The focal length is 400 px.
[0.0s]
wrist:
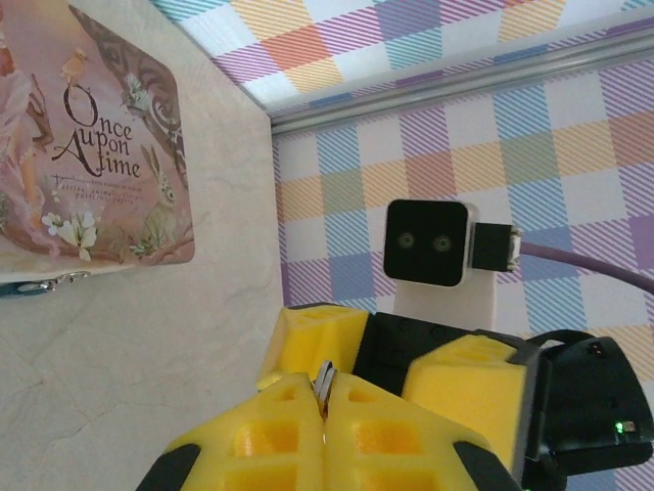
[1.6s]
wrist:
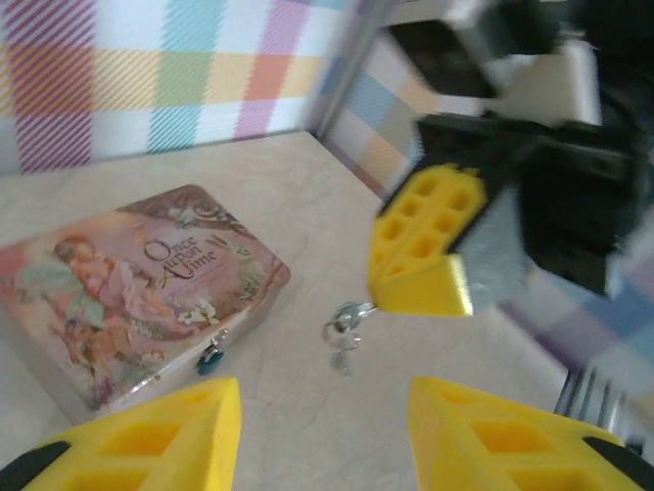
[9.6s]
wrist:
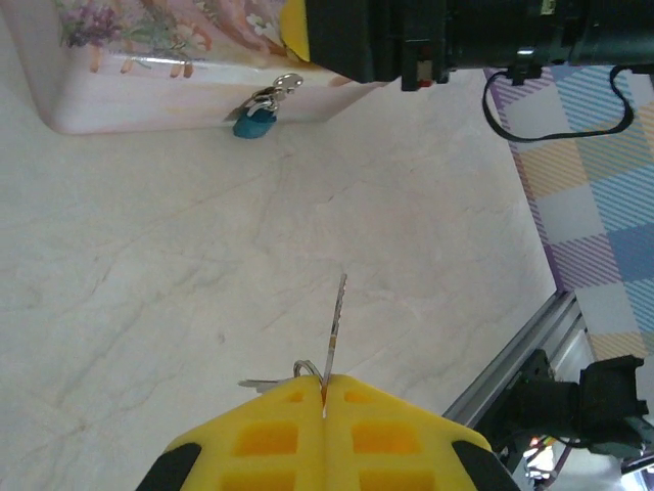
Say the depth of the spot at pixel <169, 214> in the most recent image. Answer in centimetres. 26.0 cm
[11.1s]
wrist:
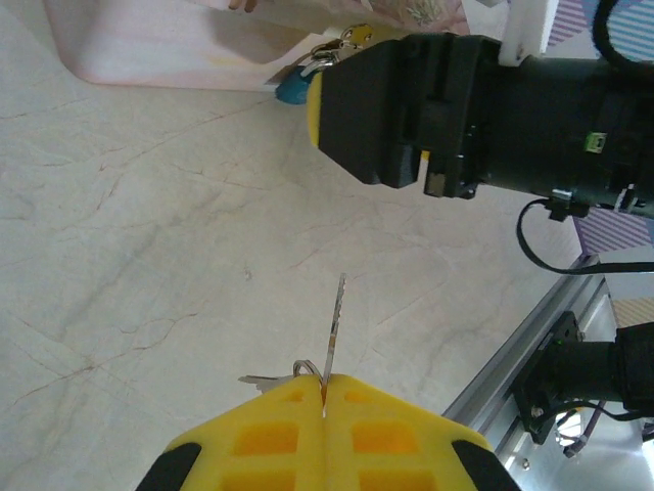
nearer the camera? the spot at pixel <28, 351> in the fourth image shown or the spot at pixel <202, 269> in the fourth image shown the spot at pixel <28, 351> in the fourth image shown
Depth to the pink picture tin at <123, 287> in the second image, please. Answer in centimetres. 37.1 cm
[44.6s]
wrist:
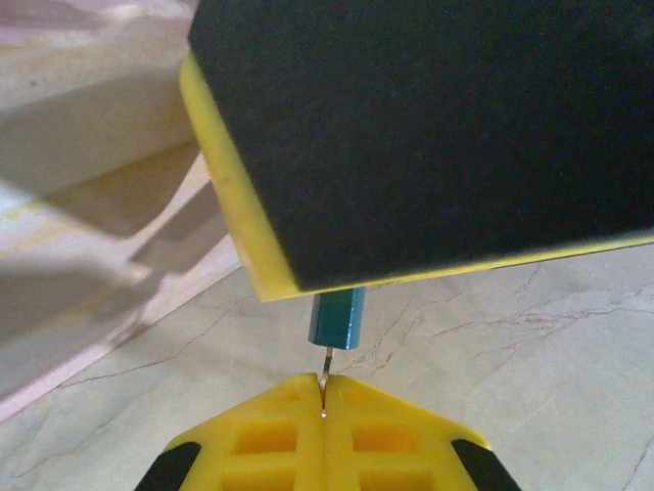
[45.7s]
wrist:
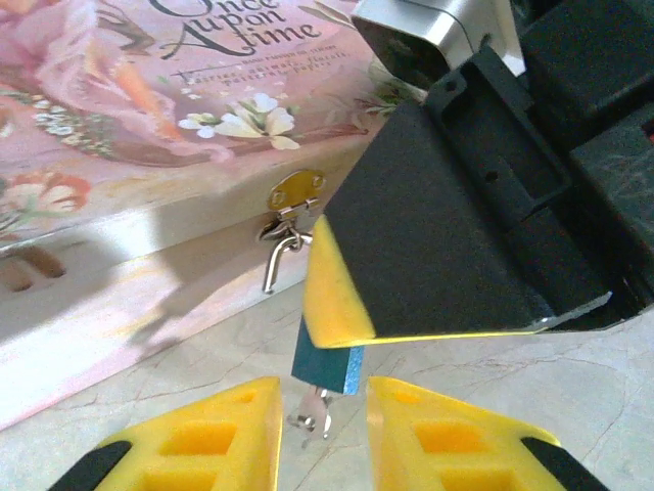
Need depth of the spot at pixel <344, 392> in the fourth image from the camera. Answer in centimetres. 8.0 cm
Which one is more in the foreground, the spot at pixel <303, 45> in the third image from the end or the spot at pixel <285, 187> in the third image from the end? the spot at pixel <303, 45> in the third image from the end
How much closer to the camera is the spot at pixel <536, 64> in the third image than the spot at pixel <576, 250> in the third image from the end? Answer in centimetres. 41.7 cm
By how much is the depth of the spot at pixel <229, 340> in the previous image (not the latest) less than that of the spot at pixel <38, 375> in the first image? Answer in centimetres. 17.3 cm
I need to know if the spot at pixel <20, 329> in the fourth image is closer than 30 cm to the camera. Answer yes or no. yes
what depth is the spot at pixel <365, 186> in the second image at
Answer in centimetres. 84.4 cm
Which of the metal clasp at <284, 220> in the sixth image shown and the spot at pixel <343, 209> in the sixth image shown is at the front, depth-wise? the spot at pixel <343, 209> in the sixth image shown
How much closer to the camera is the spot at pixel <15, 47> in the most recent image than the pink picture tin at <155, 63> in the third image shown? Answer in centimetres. 5.6 cm
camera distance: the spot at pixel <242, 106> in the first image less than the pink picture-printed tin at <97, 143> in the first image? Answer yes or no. no
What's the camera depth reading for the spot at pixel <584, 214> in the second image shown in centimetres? 15.7 cm
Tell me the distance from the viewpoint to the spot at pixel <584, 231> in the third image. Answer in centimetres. 68.1 cm
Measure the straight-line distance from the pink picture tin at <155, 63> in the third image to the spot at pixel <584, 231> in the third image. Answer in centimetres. 72.9 cm
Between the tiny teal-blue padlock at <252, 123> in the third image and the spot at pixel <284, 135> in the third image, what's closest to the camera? the tiny teal-blue padlock at <252, 123> in the third image
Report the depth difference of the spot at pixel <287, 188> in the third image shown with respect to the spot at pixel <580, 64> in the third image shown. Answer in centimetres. 14.0 cm
